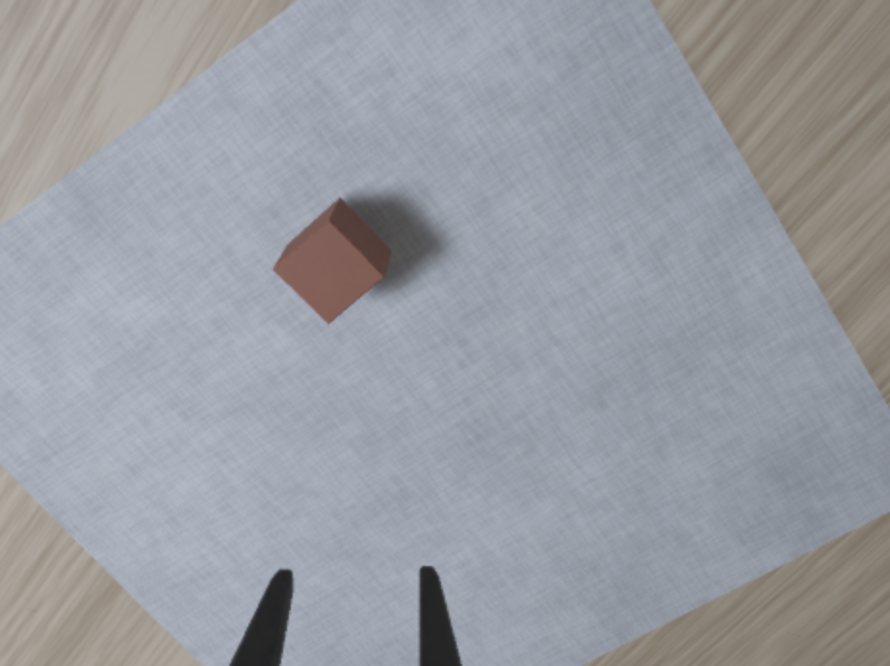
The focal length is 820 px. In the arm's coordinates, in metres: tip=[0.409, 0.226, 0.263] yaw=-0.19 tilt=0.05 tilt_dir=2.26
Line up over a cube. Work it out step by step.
Cube: at (334, 260)
Going straight down, the gripper lands at: (422, 165)
Error right in the image ≈ -0.033 m
Error up in the image ≈ -0.029 m
Image right, in the arm's axes = (cos(yaw), sin(yaw)) = (cos(-0.19), sin(-0.19)) = (0.982, -0.189)
Image up, in the arm's axes = (-sin(yaw), cos(yaw)) = (0.189, 0.982)
Move = error right × image right + error up × image up = -0.033 × (0.982, -0.189) + (-0.029) × (0.189, 0.982) = (-0.038, -0.022) m
Target = tip + move = (0.409, 0.226) + (-0.038, -0.022) = (0.371, 0.204) m
Distance to move = √((-0.038)² + (-0.022)²) = 0.044 m
Lined up to begin with (within 0.02 m)? 0.044 ≥ 0.02, so no
